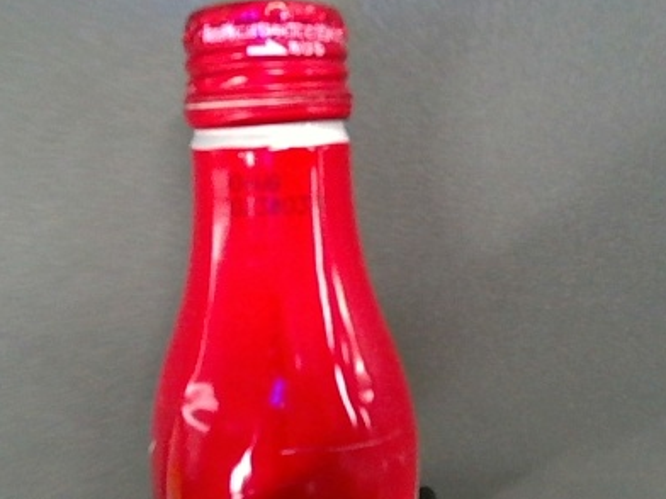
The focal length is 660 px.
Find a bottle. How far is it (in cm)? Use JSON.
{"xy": [282, 447], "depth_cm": 10.8}
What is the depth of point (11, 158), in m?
0.133
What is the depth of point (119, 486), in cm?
15.1
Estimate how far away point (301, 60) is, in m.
0.108
